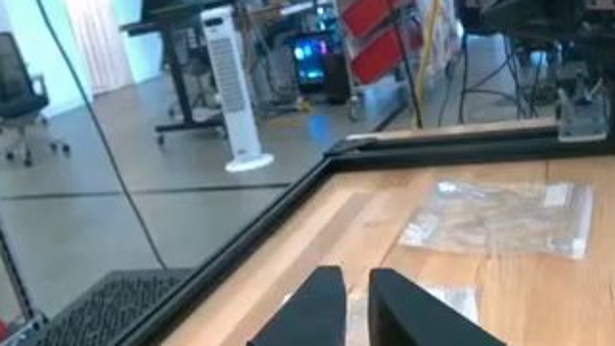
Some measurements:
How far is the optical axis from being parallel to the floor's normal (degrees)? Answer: 72 deg
